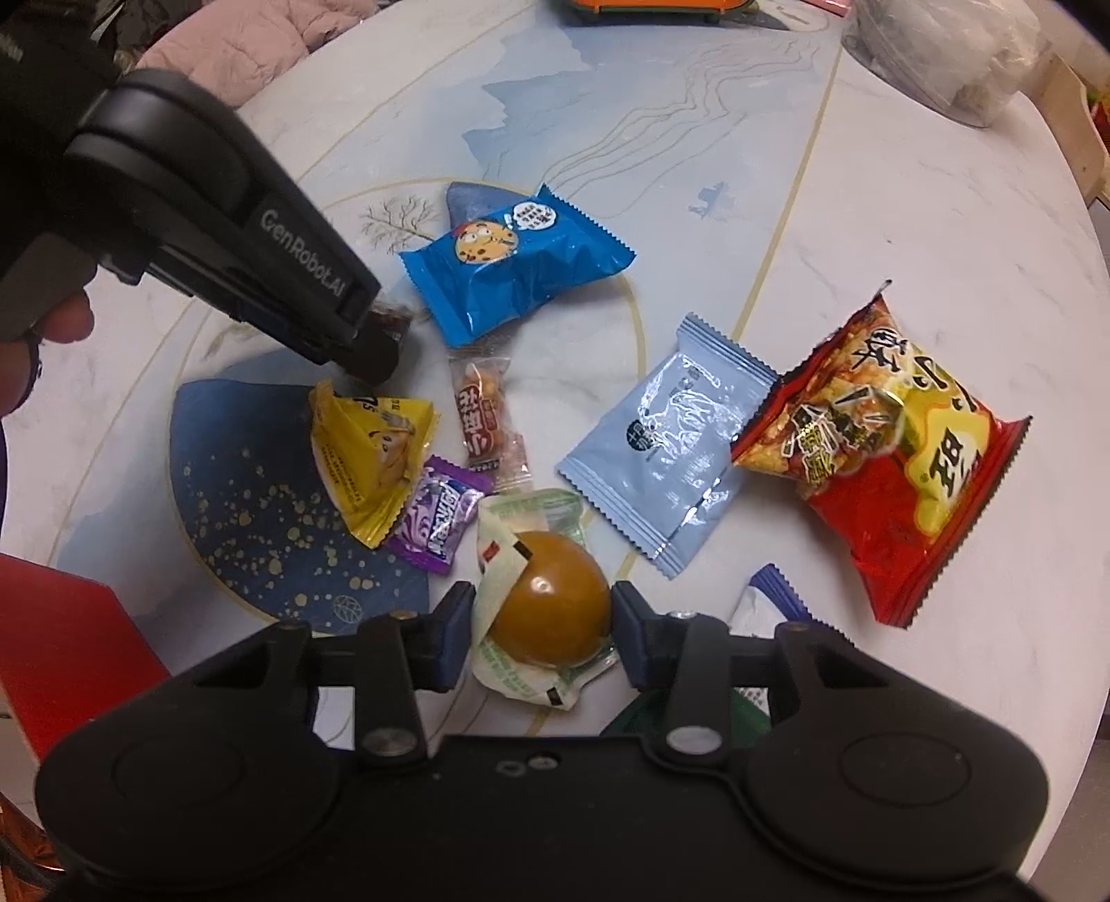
Query: In three-dimensional space, how far apart are the small red-label snack located at (485, 417) and the blue cookie packet located at (513, 268)?
[a] 1.7 cm
[b] 3.2 cm
[c] 11.8 cm
[d] 6.1 cm
Result: d
Query: In three-dimensional space, how far apart are the yellow candy bag located at (370, 448) and the red-yellow crisp bag located at (889, 452)?
[a] 12.4 cm
[b] 17.4 cm
Result: b
Query: In three-dimensional space, how far apart are the purple candy located at (436, 514) and the pale blue sachet located at (670, 445)?
[a] 4.7 cm
[b] 9.0 cm
[c] 2.4 cm
Result: b
